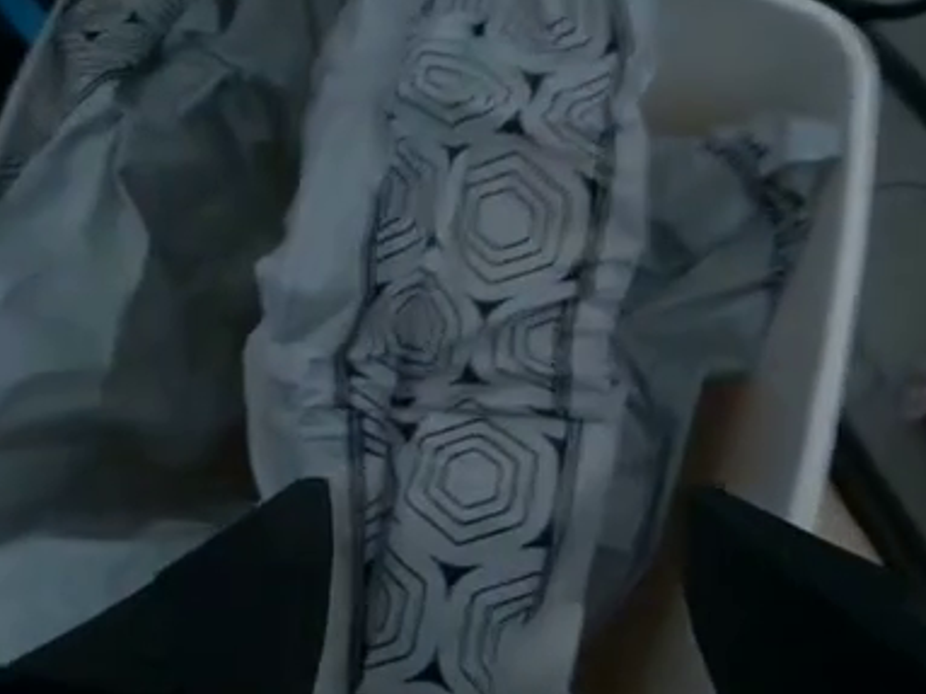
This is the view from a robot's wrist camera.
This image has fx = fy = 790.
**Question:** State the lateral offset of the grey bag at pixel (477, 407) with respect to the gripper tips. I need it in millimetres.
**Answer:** 2 mm left

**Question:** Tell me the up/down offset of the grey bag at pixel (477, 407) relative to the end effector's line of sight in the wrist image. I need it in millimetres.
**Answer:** 11 mm up

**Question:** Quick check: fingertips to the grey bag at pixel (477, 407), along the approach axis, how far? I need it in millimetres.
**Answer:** About 15 mm

